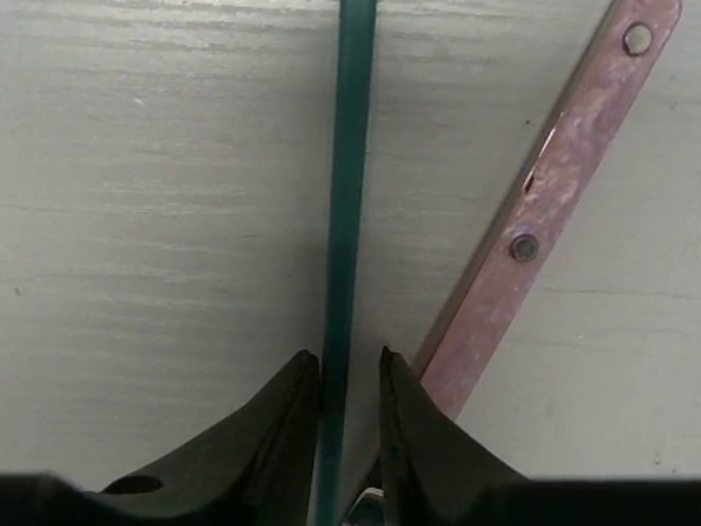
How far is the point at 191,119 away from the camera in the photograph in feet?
0.44

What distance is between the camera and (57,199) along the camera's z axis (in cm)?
13.9

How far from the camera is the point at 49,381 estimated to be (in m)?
0.15

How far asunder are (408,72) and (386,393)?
6.4 cm

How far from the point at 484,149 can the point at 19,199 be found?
98 millimetres

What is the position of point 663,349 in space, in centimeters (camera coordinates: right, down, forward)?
(7.7, 2.1, 15.6)

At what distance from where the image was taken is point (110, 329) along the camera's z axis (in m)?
0.15

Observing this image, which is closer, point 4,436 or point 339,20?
point 339,20

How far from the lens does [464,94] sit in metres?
0.14

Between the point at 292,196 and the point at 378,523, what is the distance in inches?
3.43

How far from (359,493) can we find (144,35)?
115mm

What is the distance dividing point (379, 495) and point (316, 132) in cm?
9.0

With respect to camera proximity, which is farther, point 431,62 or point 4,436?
point 4,436

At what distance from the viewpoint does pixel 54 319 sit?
0.15m

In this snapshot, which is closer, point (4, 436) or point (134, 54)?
point (134, 54)

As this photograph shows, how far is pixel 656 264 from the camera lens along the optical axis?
0.490 feet

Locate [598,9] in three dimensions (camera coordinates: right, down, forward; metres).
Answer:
(0.050, -0.051, 0.132)

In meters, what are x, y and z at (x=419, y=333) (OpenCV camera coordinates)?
(0.016, 0.016, 0.152)

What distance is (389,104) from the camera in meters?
0.14

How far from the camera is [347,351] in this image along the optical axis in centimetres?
15.1

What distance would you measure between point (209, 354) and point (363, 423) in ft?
0.13
